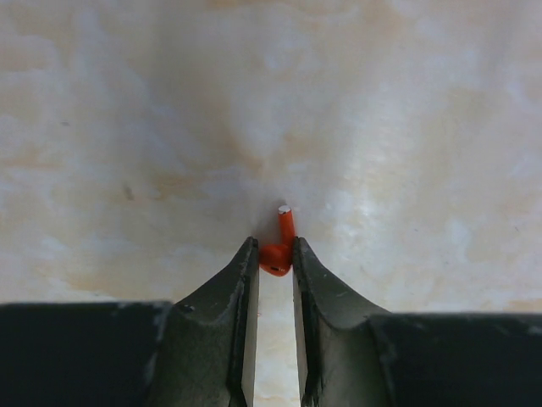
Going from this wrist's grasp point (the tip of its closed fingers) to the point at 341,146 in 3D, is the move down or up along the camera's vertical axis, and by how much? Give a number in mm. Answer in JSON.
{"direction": "up", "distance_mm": 43}

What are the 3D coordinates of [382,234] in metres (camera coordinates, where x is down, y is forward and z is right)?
(0.014, 0.156, 0.051)

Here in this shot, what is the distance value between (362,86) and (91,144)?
0.107m

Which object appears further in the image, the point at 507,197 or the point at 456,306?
the point at 456,306

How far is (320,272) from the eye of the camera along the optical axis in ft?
0.336

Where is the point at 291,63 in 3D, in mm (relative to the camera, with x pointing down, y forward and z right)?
(-52, 122, 6)

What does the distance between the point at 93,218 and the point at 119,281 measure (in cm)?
3.3

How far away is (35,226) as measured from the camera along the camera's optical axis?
13.7cm

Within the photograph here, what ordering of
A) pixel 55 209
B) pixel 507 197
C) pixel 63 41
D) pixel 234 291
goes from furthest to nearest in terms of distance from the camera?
pixel 507 197 > pixel 55 209 > pixel 63 41 > pixel 234 291

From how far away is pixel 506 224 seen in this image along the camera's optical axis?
161 mm

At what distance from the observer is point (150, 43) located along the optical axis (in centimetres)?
11.5

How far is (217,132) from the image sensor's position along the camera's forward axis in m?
0.130

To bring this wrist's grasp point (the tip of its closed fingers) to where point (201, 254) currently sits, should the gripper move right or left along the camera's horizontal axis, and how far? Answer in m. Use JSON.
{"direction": "left", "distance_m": 0.035}

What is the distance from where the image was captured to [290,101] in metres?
0.128

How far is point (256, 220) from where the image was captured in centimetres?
14.7

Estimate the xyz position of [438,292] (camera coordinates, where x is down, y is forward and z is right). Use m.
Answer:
(0.047, 0.175, 0.087)

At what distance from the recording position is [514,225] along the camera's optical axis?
16.2cm

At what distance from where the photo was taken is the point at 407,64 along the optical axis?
127mm

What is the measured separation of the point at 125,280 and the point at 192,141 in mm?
74

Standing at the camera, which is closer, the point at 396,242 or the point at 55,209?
the point at 55,209

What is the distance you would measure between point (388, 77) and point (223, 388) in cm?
11.9

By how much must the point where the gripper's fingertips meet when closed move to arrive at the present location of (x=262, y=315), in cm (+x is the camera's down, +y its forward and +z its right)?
(3.7, 1.9, -0.7)

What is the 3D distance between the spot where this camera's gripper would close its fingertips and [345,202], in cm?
3.6

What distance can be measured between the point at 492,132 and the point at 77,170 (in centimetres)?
17.3

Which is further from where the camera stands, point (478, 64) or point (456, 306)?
point (456, 306)

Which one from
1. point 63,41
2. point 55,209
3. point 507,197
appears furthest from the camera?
point 507,197

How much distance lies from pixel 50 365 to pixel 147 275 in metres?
0.129
